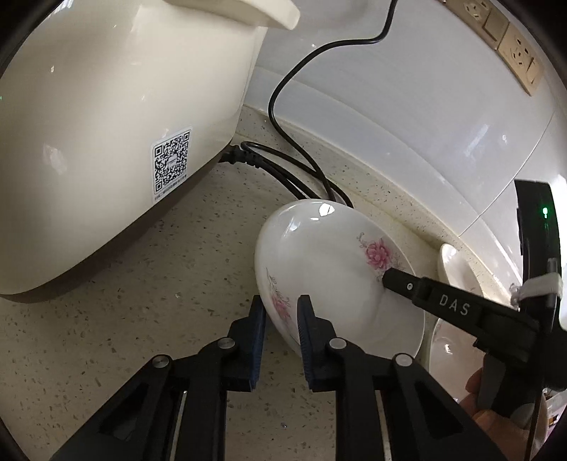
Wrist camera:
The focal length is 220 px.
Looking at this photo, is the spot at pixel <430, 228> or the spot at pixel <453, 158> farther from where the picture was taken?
spot at pixel <430, 228>
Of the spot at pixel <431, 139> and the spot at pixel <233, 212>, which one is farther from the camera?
spot at pixel <431, 139>
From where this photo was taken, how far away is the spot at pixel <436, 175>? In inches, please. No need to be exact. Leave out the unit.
9
